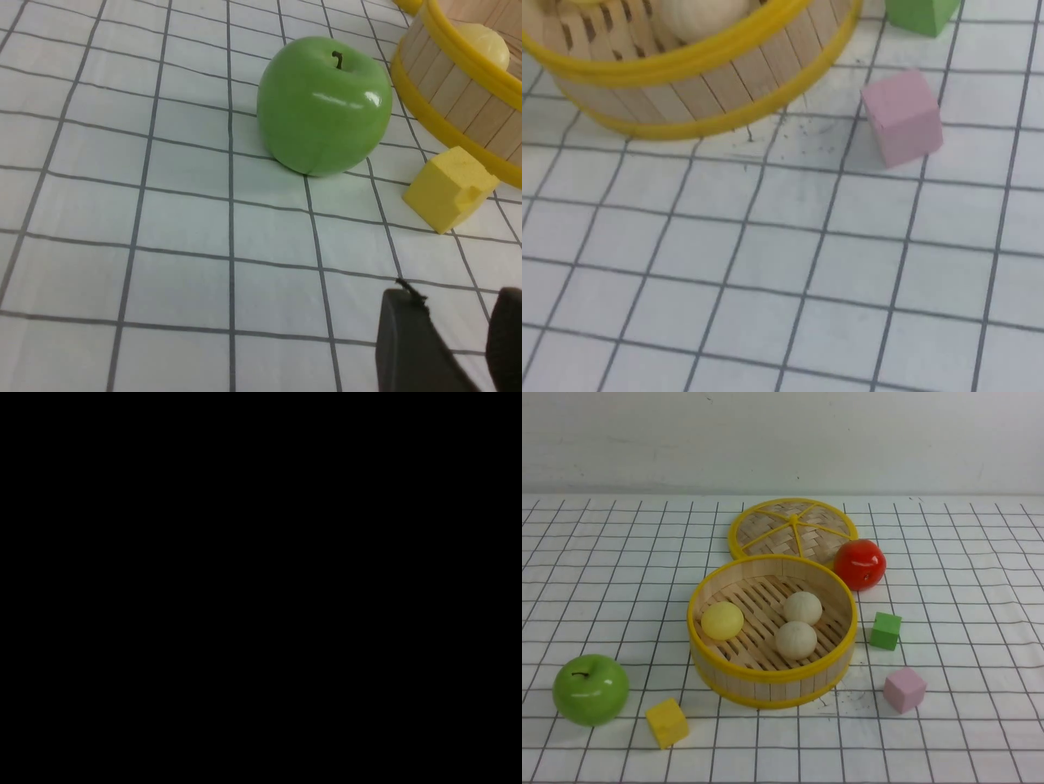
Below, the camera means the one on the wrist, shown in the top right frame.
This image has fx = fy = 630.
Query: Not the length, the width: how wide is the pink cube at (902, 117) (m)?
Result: 0.036
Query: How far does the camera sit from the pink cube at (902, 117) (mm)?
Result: 333
